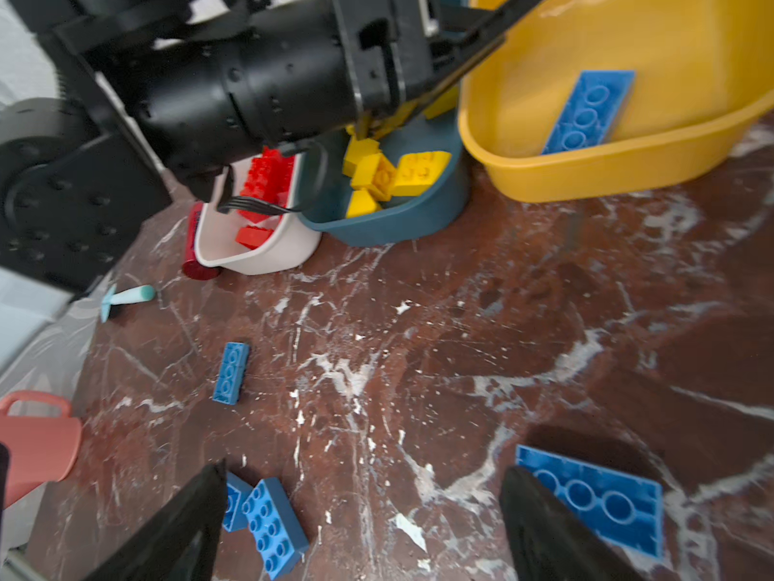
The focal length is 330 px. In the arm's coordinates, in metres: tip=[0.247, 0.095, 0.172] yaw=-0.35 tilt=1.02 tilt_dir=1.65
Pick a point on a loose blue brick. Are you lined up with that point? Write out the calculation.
Loose blue brick: at (595, 497)
Spot straight below the gripper: (490, 460)
Offset right in the image ≈ 0.055 m
Offset up in the image ≈ -0.016 m
Image right, in the arm's axes = (cos(yaw), sin(yaw)) = (cos(-0.35), sin(-0.35)) = (0.939, -0.343)
Image up, in the arm's axes = (-sin(yaw), cos(yaw)) = (0.343, 0.939)
Move = offset right × image right + offset up × image up = 0.055 × (0.939, -0.343) + (-0.016) × (0.343, 0.939) = (0.046, -0.034) m
New position = tip + move = (0.247, 0.095) + (0.046, -0.034) = (0.293, 0.061) m
Length of the move = √(0.046² + (-0.034)²) = 0.057 m
Lined up (within 0.02 m)? 0.057 ≥ 0.02, so no
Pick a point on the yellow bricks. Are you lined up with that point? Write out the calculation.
Yellow bricks: at (389, 176)
Spot straight below the gripper: (490, 460)
Offset right in the image ≈ -0.053 m
Offset up in the image ≈ 0.239 m
Image right, in the arm's axes = (cos(yaw), sin(yaw)) = (cos(-0.35), sin(-0.35)) = (0.939, -0.343)
Image up, in the arm's axes = (-sin(yaw), cos(yaw)) = (0.343, 0.939)
Move = offset right × image right + offset up × image up = -0.053 × (0.939, -0.343) + 0.239 × (0.343, 0.939) = (0.032, 0.243) m
New position = tip + move = (0.247, 0.095) + (0.032, 0.243) = (0.279, 0.338) m
Length of the move = √(0.032² + 0.243²) = 0.245 m
Lined up (within 0.02 m)? 0.245 ≥ 0.02, so no
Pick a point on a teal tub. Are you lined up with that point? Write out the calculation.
Teal tub: at (389, 221)
Spot straight below the gripper: (490, 460)
Offset right in the image ≈ -0.037 m
Offset up in the image ≈ 0.161 m
Image right, in the arm's axes = (cos(yaw), sin(yaw)) = (cos(-0.35), sin(-0.35)) = (0.939, -0.343)
Image up, in the arm's axes = (-sin(yaw), cos(yaw)) = (0.343, 0.939)
Move = offset right × image right + offset up × image up = -0.037 × (0.939, -0.343) + 0.161 × (0.343, 0.939) = (0.020, 0.164) m
New position = tip + move = (0.247, 0.095) + (0.020, 0.164) = (0.267, 0.259) m
Length of the move = √(0.020² + 0.164²) = 0.165 m
Lined up (within 0.02 m)? 0.165 ≥ 0.02, so no
